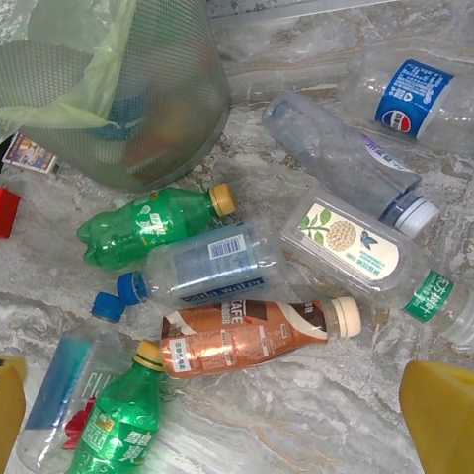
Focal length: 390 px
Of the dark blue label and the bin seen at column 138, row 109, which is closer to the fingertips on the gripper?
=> the bin
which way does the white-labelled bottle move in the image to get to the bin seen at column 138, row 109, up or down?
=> up
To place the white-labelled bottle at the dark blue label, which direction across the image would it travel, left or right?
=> right
